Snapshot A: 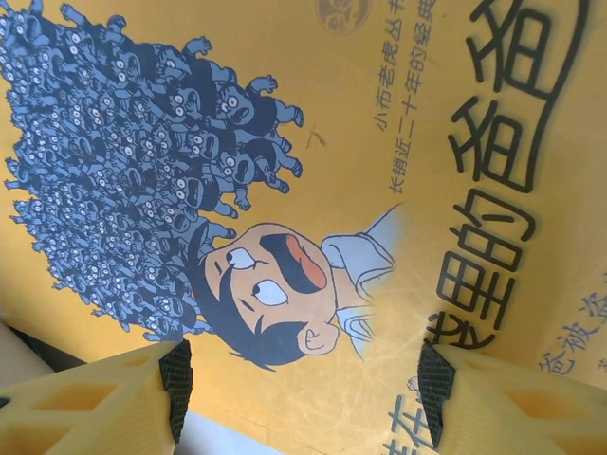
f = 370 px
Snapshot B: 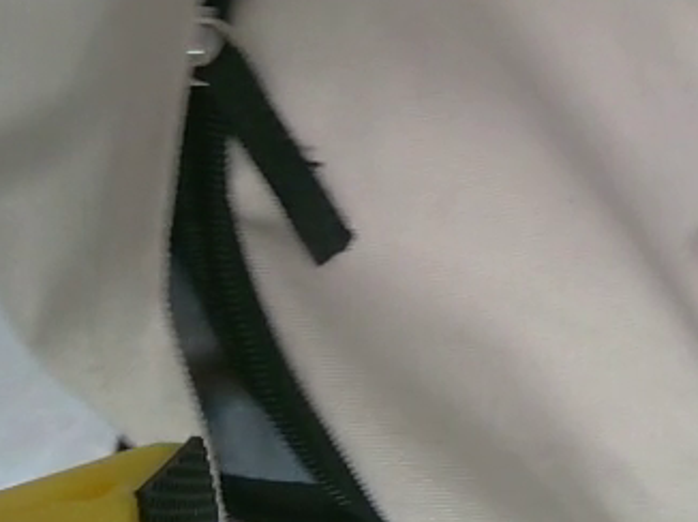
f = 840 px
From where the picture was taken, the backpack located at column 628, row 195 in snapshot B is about twenty centimetres away.
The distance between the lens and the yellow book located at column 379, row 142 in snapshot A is eight centimetres.
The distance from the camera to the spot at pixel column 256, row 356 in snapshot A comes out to eleven centimetres.
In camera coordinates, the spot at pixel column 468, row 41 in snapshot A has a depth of seven centimetres.
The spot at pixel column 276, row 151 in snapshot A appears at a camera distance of eight centimetres.
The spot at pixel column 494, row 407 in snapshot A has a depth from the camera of six centimetres.
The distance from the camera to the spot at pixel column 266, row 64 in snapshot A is eight centimetres.
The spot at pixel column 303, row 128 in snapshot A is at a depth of eight centimetres.
